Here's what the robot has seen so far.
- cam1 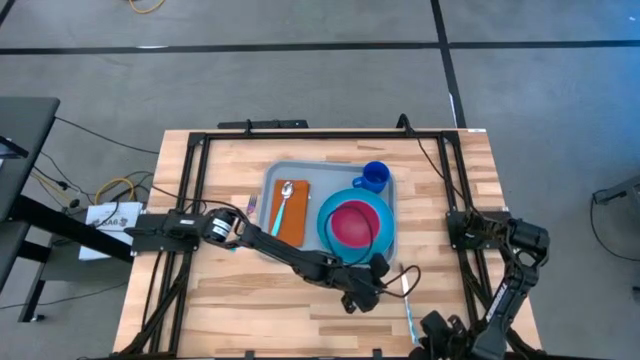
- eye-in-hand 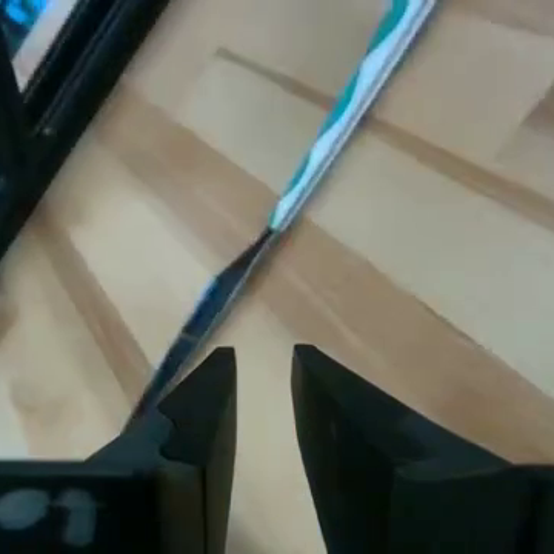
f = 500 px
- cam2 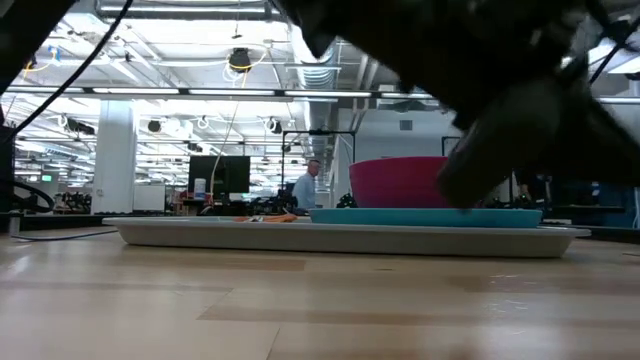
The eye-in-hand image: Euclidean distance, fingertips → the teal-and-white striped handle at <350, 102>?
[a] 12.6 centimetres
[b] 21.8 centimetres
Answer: [a]
